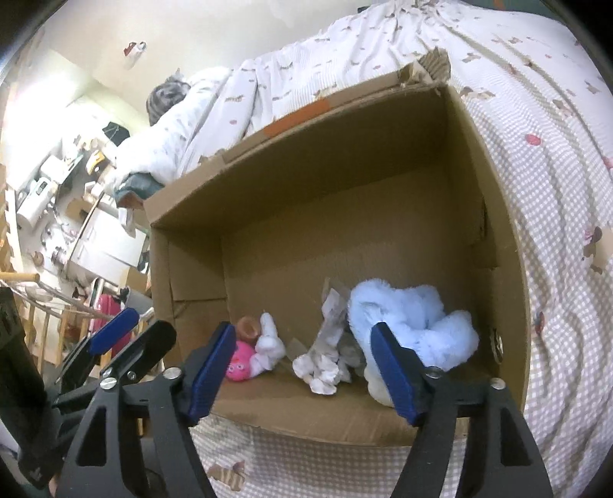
Could you estimate how far the fluffy light blue plush near column 414, row 326 is from the camera, in cm? Just the number. 13.2
How far off is the crumpled white packet near column 326, row 360 from whoever took this picture, in cm? Just the number. 17.3
nearer the camera? point column 422, row 87 or point column 300, row 299 point column 422, row 87
